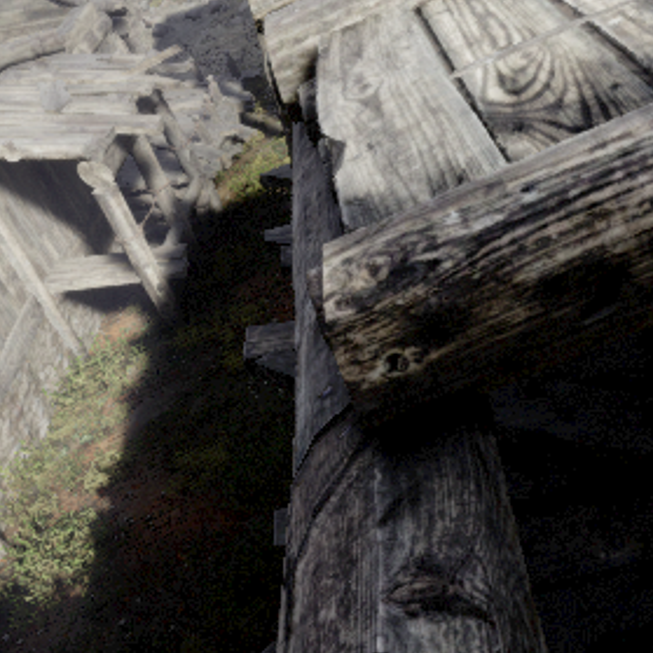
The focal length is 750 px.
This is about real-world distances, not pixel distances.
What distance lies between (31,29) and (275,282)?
1136 centimetres

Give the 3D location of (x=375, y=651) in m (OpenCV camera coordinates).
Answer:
(0.08, 0.52, 1.15)

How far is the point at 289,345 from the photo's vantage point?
20.6 feet

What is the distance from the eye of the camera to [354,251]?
1.49 meters

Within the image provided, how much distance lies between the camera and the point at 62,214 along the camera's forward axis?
17013 millimetres

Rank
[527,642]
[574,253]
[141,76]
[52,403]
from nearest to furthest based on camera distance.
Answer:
[527,642] < [574,253] < [52,403] < [141,76]

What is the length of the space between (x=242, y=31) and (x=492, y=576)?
3082 centimetres

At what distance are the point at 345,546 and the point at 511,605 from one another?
34cm

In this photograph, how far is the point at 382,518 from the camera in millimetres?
1390

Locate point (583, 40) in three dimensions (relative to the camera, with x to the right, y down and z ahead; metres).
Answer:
(0.76, -0.83, 2.18)

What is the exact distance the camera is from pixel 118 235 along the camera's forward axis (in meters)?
14.7

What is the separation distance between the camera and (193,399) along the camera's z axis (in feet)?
43.3

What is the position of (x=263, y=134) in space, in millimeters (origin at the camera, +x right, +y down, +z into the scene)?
(-1556, -5268, 22267)

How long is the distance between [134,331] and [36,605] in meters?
7.20

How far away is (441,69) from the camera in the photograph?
98.9 inches

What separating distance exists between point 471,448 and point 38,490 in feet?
42.3

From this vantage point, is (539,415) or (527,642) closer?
(527,642)

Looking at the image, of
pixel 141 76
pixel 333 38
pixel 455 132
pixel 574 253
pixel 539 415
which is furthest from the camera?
pixel 141 76

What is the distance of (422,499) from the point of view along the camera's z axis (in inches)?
55.7

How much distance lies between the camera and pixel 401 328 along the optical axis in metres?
1.41

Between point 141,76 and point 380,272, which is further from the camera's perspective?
point 141,76

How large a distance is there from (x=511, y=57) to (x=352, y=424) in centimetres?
132

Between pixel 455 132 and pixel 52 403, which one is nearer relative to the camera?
pixel 455 132
